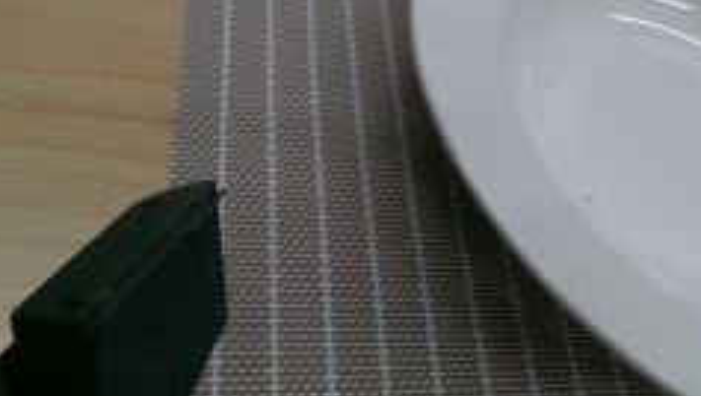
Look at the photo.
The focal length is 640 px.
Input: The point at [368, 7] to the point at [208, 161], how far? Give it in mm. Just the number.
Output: 84
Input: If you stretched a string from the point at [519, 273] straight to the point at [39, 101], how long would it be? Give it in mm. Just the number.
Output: 134
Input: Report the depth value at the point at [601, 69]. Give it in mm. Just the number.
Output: 217
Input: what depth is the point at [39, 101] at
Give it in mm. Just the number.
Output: 171
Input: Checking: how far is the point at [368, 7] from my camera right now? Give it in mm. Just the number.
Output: 218
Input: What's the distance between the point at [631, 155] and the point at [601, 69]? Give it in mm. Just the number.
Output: 36
